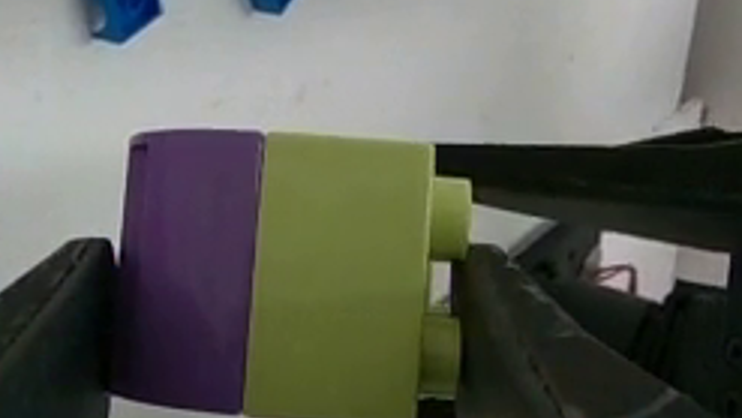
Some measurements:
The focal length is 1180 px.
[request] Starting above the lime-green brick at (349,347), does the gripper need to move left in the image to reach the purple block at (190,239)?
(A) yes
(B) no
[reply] (A) yes
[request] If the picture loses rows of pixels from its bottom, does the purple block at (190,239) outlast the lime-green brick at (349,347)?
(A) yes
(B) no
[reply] (A) yes
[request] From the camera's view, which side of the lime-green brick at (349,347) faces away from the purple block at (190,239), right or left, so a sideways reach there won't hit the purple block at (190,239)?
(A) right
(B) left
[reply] (A) right
